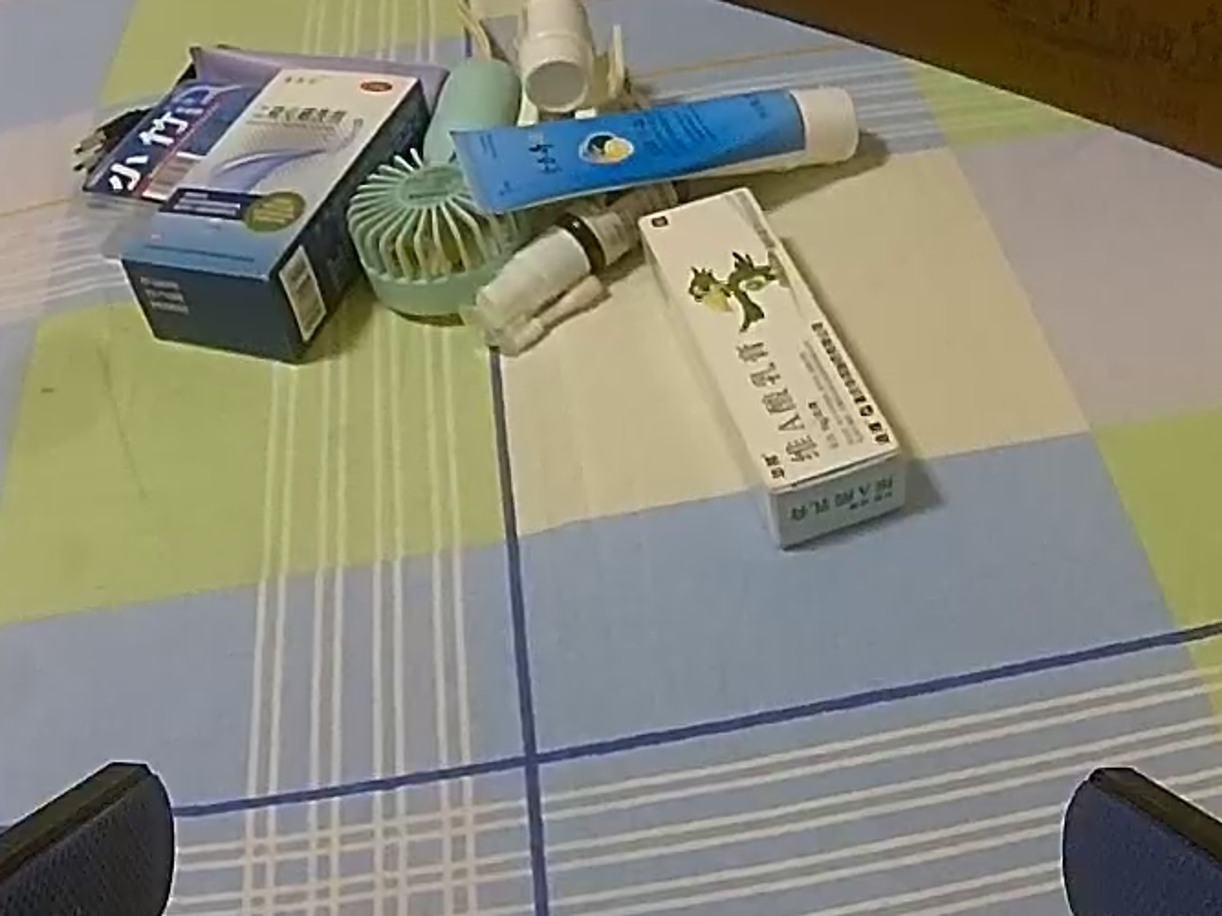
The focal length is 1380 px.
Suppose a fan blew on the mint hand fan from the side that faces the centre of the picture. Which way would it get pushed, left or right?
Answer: Left.
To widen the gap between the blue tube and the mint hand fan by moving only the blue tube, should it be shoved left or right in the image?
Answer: Right.
